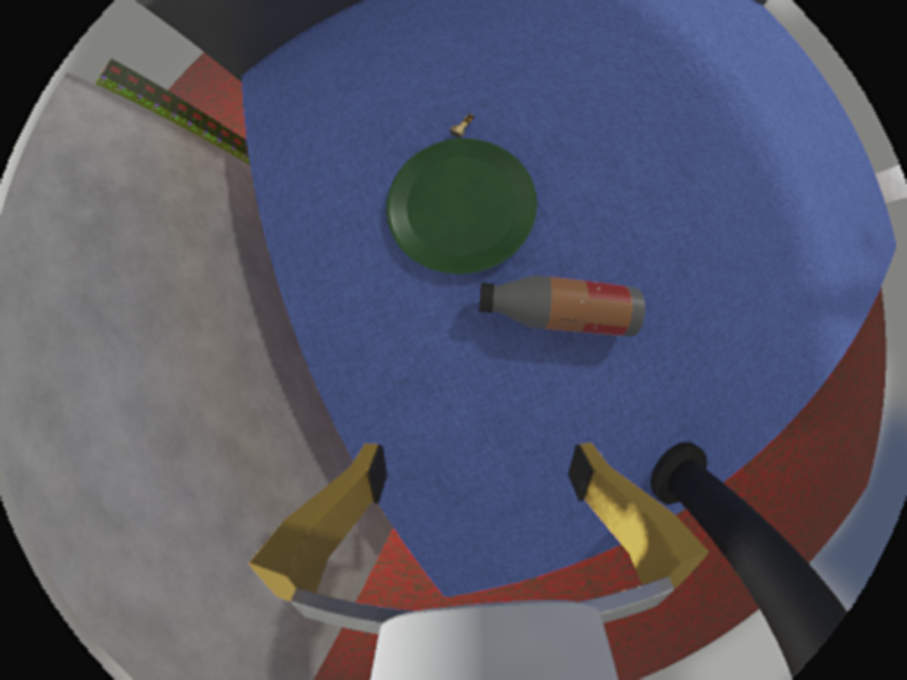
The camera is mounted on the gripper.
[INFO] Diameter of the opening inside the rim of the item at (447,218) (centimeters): 16.5
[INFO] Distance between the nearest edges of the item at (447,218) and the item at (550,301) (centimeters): 1.7
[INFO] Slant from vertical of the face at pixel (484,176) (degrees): 90
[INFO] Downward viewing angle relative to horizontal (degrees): 82
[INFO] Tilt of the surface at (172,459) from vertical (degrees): 0
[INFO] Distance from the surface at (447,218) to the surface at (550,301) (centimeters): 15.0
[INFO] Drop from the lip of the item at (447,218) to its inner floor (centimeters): 0.9
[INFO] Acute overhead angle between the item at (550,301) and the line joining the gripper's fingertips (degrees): 4
